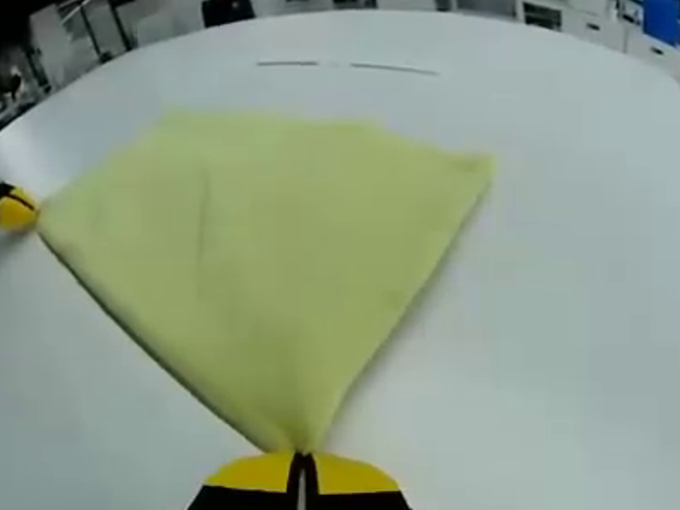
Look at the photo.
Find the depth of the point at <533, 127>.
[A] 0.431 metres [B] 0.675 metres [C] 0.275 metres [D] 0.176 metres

[C] 0.275 metres

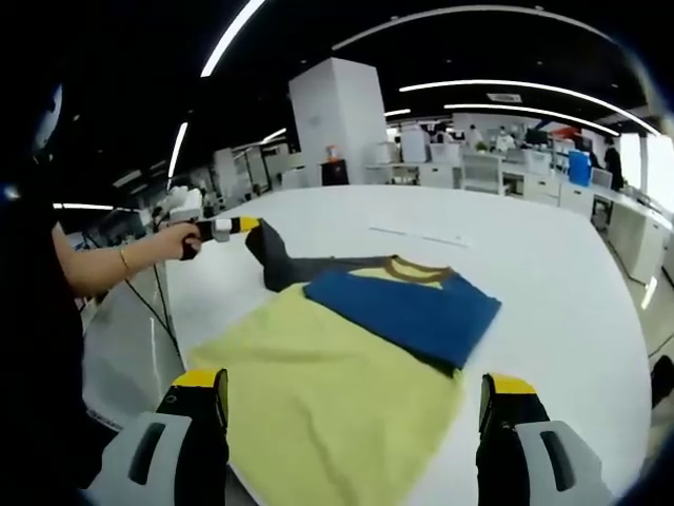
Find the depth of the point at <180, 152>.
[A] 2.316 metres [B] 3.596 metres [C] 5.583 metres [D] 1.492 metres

[B] 3.596 metres

